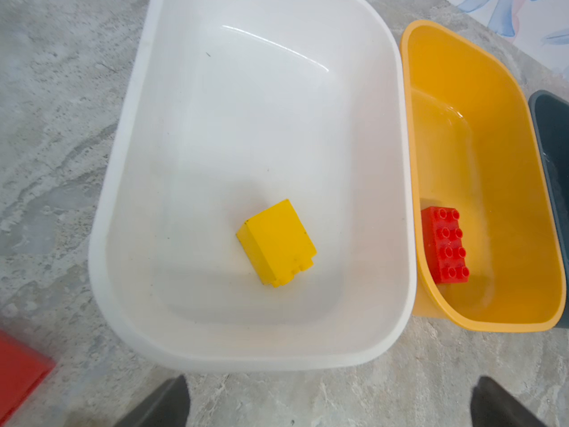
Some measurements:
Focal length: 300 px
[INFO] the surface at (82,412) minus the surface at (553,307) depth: -0.044 m
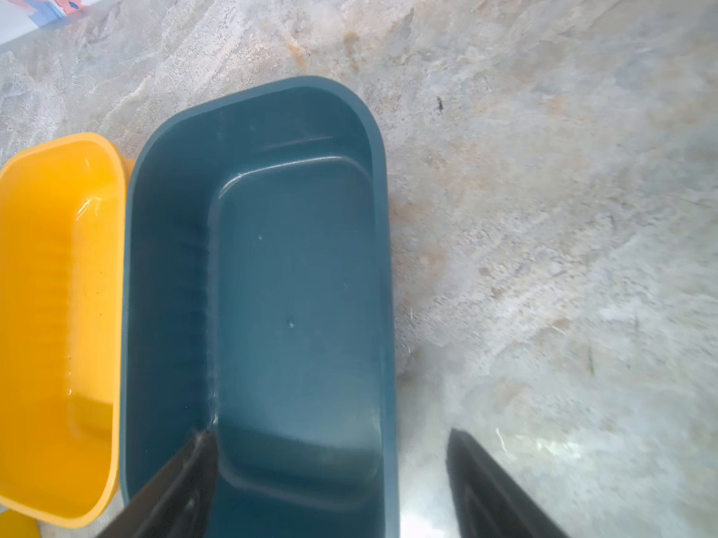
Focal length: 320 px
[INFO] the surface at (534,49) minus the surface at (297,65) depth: -0.043 m
